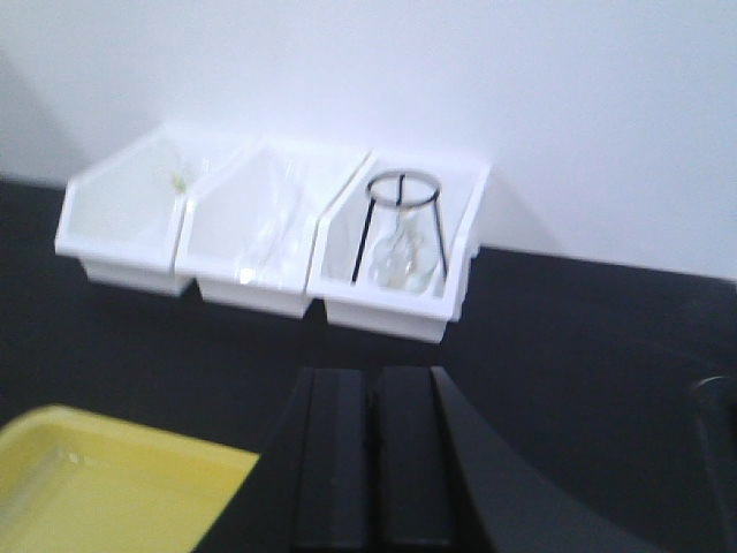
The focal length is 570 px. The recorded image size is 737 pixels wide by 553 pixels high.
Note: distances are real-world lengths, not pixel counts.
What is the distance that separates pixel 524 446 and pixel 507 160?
351 mm

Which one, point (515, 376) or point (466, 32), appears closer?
point (515, 376)

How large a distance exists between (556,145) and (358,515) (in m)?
0.658

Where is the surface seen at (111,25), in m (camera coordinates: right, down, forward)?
(-0.341, -0.310, 0.758)

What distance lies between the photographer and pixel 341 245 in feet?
2.065

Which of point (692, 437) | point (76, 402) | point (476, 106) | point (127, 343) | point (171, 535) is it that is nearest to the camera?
point (171, 535)

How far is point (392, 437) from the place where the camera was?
0.092 m

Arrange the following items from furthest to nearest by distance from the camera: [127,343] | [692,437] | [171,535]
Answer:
[127,343] > [692,437] > [171,535]

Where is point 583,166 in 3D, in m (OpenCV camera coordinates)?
(0.254, -0.109, 0.673)

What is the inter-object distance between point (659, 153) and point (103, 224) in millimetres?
670

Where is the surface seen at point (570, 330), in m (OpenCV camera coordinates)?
(0.219, 0.077, 0.616)

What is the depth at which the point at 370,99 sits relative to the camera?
0.708 metres

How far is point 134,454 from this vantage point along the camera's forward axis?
0.475m

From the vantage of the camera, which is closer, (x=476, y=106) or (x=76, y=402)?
(x=76, y=402)

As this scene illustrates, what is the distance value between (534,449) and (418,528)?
1.487ft

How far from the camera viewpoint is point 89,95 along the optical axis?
83.0 centimetres

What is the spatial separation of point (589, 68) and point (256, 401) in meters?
0.491

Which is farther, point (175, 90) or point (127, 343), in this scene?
point (175, 90)

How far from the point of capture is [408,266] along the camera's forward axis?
0.660 m

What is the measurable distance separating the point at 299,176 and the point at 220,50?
0.189 meters

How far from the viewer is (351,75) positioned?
2.288 ft

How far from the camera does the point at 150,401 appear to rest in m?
0.540

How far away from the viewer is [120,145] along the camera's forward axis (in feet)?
2.835
